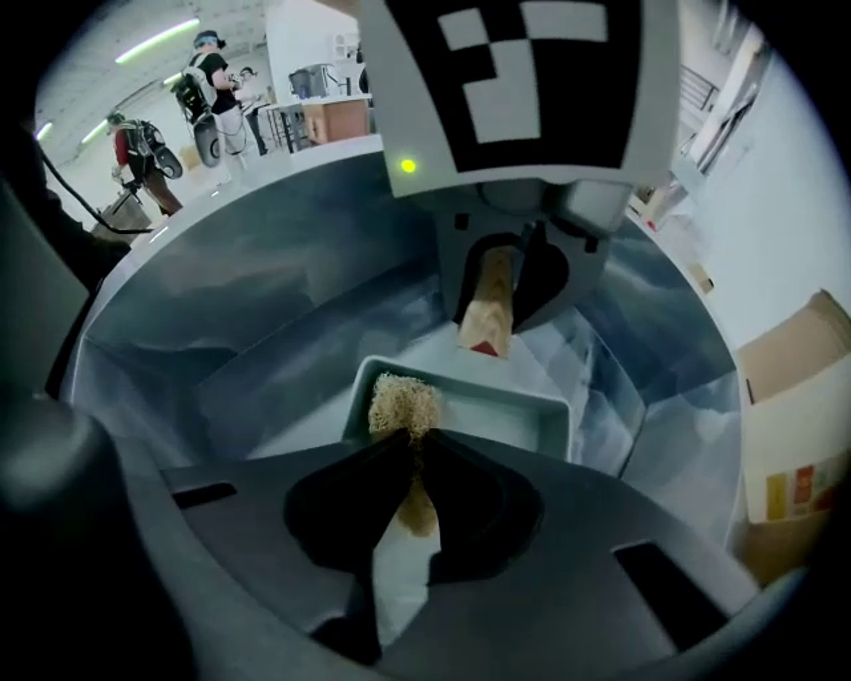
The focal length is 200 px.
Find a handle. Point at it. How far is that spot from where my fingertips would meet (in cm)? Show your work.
Where the fingertips would meet: at (410, 428), depth ≈ 10.7 cm
Handle: at (488, 315), depth ≈ 14.3 cm
Forward = object depth - fingertip depth = 14.3 - 10.7 = 3.6 cm
Right of the fingertips ≈ 5.5 cm
Down from the fingertips ≈ -6.7 cm
Straight-line distance = √(forward² + right² + down²) = √(3.6² + 5.5² + (-6.7)²) = 9.4 cm
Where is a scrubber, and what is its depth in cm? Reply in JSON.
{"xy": [400, 403], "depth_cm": 12.3}
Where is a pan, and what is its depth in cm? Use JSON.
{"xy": [492, 424], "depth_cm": 15.3}
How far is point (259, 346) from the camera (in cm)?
15.2
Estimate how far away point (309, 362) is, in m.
0.155
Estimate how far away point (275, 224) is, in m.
0.097
